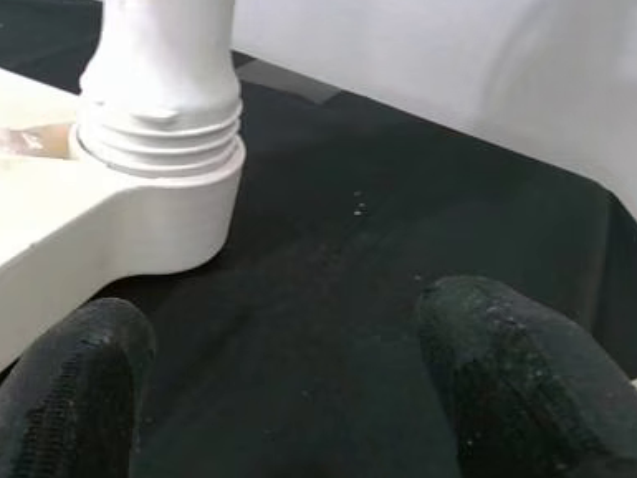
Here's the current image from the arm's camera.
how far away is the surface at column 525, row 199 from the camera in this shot 365 millimeters from the camera.
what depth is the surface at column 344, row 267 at Looks like 282 millimeters.
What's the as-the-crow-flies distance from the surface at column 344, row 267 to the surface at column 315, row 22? Around 229 millimeters.
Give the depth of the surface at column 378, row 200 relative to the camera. Around 333 millimeters.
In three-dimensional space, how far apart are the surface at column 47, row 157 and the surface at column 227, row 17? Just about 76 millimeters.
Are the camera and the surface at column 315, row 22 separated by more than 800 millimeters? No
